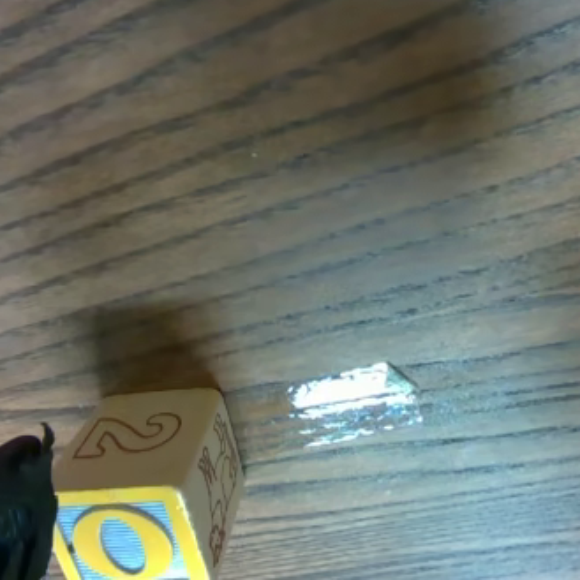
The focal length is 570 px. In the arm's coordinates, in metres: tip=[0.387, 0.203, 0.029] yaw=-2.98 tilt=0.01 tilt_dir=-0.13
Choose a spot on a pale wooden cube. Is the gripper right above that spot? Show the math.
Pale wooden cube: at (150, 466)
Where the gripper would land: (356, 353)
Offset right in the picture ≈ -0.039 m
Offset up in the picture ≈ -0.011 m
Picture right, in the arm's axes = (cos(yaw), sin(yaw)) = (cos(-2.98), sin(-2.98)) = (-0.987, -0.161)
Picture up, in the arm's axes = (-sin(yaw), cos(yaw)) = (0.161, -0.987)
Move = offset right * picture right + offset up * picture up = -0.039 * (-0.987, -0.161) + (-0.011) * (0.161, -0.987) = (0.037, 0.017) m
Target = tip + move = (0.387, 0.203) + (0.037, 0.017) = (0.424, 0.220) m
Distance to move = sqrt(0.037^2 + 0.017^2) = 0.041 m
Lined up (within 0.02 m)? 0.041 >= 0.02, so no
